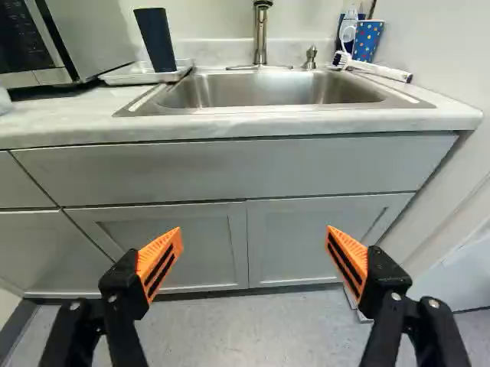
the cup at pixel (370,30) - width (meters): 0.08
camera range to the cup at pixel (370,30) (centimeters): 60
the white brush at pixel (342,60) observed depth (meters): 0.64
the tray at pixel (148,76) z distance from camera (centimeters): 52
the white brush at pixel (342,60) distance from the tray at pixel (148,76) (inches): 25
